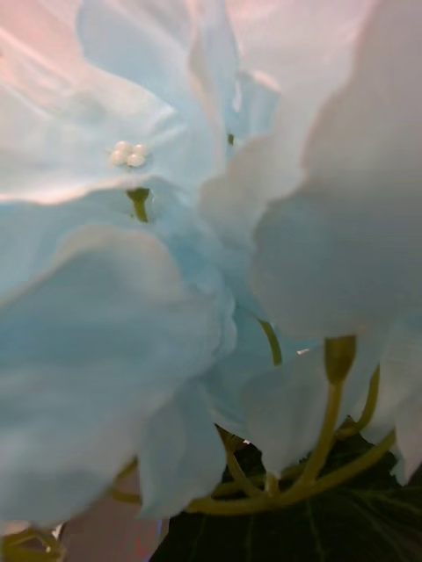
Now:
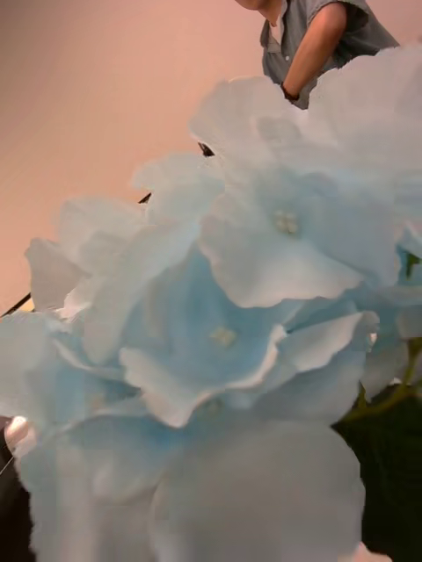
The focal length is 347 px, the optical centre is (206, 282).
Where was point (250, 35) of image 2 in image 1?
out of view
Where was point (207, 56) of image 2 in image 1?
out of view
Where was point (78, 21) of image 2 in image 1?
out of view
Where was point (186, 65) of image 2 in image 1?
out of view
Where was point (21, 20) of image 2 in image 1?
out of view
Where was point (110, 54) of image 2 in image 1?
out of view
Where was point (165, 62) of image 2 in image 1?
out of view
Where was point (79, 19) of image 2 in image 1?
out of view
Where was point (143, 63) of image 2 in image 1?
out of view
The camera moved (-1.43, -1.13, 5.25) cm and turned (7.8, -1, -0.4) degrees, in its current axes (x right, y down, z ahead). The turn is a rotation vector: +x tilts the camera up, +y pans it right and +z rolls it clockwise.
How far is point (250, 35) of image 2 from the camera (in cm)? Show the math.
In image 1: out of view, so can't triangulate
Depth by eye ≈ 169.0 cm
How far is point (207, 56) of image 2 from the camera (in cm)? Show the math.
In image 1: out of view, so can't triangulate
Depth by eye ≈ 175.5 cm
